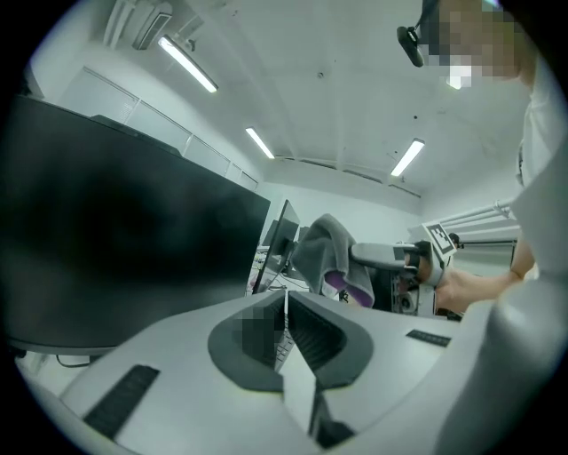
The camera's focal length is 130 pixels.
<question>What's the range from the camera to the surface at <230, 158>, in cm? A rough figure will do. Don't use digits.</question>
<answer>three hundred nine centimetres</answer>
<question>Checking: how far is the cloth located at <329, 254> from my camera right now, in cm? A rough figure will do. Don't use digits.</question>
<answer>nineteen centimetres</answer>
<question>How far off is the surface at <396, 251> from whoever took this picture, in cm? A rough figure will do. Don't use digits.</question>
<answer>fifteen centimetres</answer>
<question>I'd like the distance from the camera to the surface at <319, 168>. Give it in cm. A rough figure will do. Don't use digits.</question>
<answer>four hundred twenty-five centimetres</answer>
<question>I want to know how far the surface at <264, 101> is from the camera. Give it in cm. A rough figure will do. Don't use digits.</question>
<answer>two hundred twenty-four centimetres</answer>
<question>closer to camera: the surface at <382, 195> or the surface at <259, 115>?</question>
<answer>the surface at <259, 115></answer>
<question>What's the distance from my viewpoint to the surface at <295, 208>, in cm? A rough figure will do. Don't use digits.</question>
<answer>four hundred eighteen centimetres</answer>
